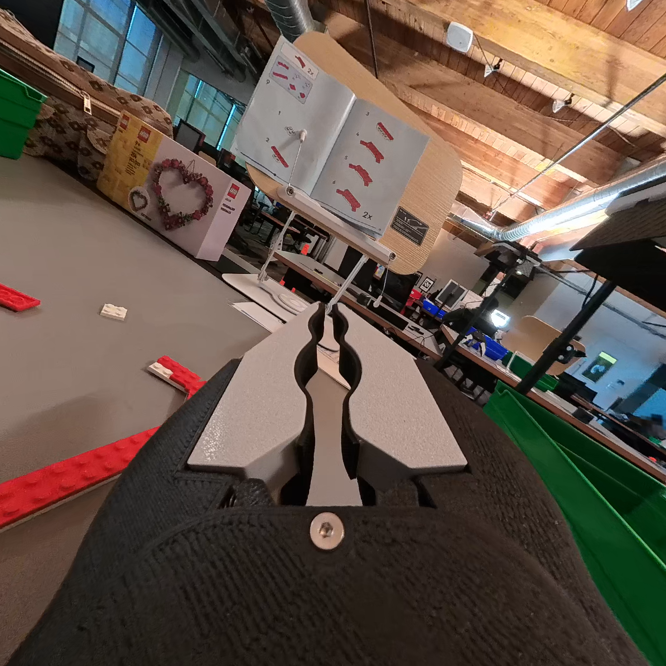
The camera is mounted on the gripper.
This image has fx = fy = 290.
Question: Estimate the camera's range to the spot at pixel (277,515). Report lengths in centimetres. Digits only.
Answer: 5.2

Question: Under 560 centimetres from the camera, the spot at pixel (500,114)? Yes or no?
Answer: Yes

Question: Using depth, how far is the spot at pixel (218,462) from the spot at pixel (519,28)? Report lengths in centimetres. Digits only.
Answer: 402.7

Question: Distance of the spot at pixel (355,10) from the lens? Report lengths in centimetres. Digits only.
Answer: 372.1

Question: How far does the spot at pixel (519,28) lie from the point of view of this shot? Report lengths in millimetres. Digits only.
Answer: 2537

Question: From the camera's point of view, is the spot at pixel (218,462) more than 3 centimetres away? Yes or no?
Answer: Yes

